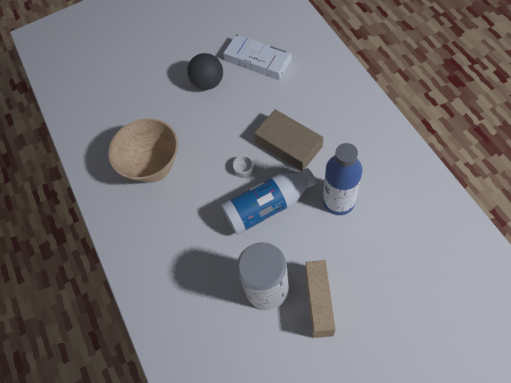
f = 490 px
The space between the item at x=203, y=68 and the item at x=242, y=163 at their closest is 15.2 centimeters.
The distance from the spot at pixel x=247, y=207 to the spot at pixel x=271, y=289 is 16.2 centimeters.
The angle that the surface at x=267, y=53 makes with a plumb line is 90 deg.
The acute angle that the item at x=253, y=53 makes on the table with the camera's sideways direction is 28 deg.
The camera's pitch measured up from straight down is 26 deg.
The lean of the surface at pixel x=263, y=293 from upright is 1 deg.
